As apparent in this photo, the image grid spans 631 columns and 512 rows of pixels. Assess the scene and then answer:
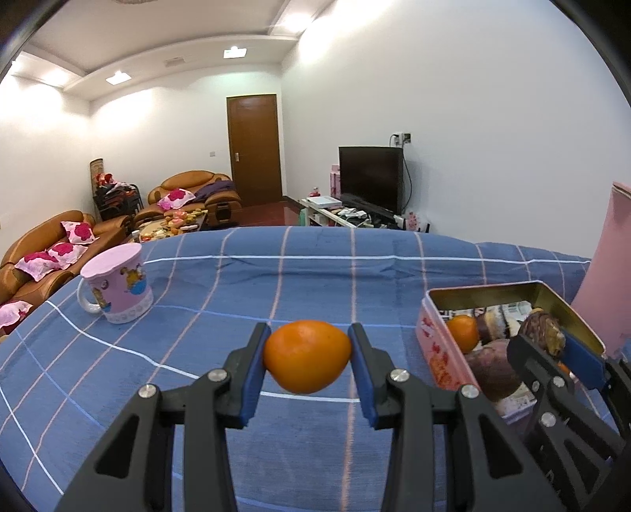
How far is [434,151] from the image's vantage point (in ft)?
3.914

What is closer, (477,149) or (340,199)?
(477,149)

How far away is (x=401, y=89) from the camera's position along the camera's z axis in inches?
48.85

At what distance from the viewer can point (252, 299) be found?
0.286 m

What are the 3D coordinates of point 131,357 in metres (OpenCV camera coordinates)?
(-0.188, 0.094, 0.194)

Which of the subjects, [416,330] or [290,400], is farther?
[416,330]

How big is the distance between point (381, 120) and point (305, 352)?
1.966 m

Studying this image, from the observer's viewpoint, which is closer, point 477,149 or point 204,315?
point 204,315

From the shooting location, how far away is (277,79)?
3.384 m

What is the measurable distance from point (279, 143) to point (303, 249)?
4.321 meters

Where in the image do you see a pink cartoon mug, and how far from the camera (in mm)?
(117, 288), 232 mm

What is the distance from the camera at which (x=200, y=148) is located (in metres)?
3.467

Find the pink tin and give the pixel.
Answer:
[438,347]

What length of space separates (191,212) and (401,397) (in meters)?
2.587

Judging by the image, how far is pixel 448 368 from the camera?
0.500 feet

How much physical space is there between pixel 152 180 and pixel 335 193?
3208 mm

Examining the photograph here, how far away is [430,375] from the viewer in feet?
0.588

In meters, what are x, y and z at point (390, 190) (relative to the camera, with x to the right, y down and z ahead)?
(0.542, -0.519, 1.469)

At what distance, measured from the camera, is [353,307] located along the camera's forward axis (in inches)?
10.58
